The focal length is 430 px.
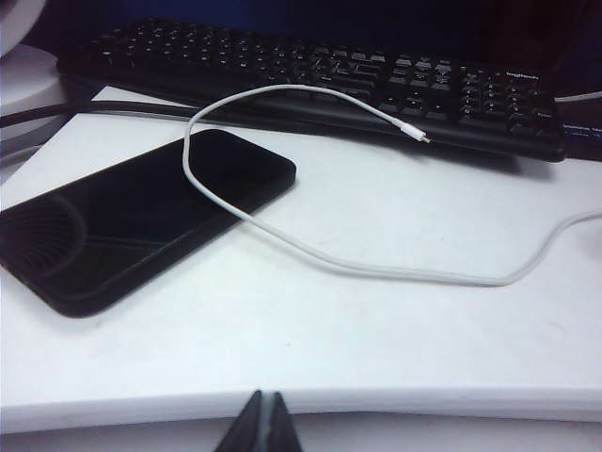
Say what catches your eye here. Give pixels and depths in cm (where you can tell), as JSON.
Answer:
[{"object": "keyboard", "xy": [310, 81], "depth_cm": 37.3}, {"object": "table", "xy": [376, 339], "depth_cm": 19.5}, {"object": "black phone", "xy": [142, 221], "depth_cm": 22.3}, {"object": "cable", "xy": [283, 237]}]

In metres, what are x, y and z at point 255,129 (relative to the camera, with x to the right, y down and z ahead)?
(-0.045, -0.081, 0.354)

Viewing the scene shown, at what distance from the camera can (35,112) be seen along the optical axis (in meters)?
0.322

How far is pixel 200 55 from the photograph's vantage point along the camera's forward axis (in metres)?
0.404

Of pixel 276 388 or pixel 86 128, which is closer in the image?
pixel 276 388

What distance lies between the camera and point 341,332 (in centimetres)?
19.6

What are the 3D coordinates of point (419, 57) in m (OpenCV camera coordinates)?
(0.111, -0.171, 0.434)

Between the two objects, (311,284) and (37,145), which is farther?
(37,145)

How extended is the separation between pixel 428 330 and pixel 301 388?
69 millimetres

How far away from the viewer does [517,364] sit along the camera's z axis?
194 mm

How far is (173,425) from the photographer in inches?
6.26

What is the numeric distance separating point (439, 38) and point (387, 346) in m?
0.446

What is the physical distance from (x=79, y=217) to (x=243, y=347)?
0.112 metres

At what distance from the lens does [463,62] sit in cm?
43.0

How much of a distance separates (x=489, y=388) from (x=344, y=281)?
82mm

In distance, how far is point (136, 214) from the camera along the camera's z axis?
228mm

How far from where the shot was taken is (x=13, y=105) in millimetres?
334

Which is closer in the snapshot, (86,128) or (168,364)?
(168,364)
